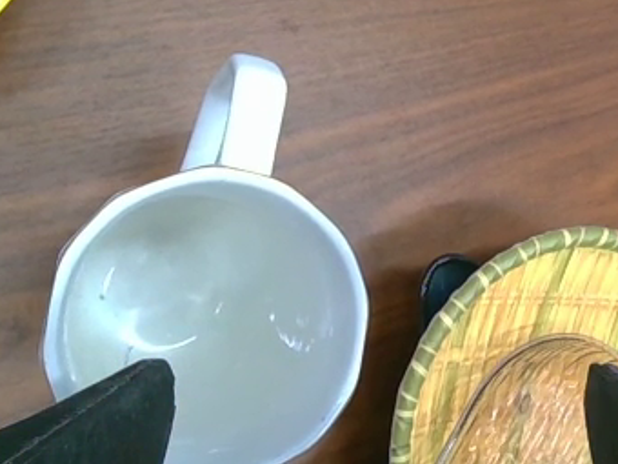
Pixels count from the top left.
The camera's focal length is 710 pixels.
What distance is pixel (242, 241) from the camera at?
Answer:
I'd say 231 mm.
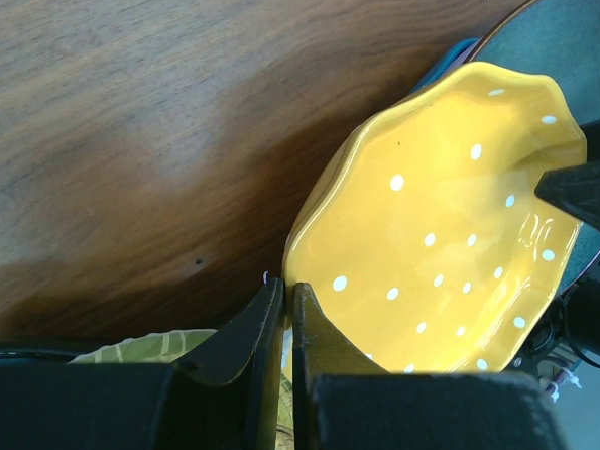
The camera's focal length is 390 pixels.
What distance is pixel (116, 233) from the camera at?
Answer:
I'd say 179 mm.
